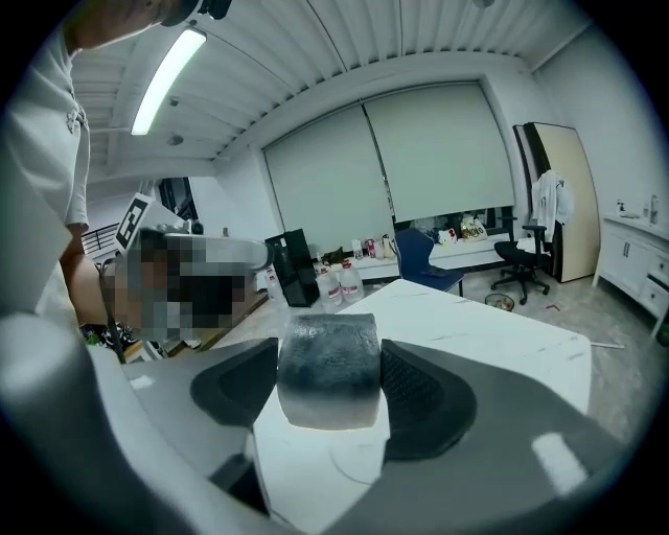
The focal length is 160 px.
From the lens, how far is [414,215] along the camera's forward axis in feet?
6.60

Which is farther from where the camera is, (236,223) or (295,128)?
(236,223)

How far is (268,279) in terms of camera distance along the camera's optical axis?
7.823ft

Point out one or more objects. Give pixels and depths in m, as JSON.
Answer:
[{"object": "small grey block", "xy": [326, 367], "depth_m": 0.070}]

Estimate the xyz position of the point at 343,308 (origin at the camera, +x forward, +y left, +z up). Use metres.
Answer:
(2.071, -0.157, -0.603)

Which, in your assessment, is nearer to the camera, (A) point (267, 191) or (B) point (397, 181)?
(B) point (397, 181)

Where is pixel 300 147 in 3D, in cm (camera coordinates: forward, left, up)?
(216.7, 49.6, 185.5)

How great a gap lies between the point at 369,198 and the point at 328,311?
1.71m

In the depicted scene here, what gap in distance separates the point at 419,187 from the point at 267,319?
2929 millimetres

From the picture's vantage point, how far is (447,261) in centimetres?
187.9

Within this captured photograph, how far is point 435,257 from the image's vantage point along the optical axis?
1.92 m

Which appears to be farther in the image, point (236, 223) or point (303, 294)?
point (236, 223)

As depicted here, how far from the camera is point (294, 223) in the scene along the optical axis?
2689mm

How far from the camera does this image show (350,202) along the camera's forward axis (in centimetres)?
225.2

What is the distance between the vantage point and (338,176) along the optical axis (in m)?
2.17

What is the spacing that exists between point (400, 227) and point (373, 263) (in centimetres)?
67.6

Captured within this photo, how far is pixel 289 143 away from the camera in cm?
219.6

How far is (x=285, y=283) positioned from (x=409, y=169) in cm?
236.9
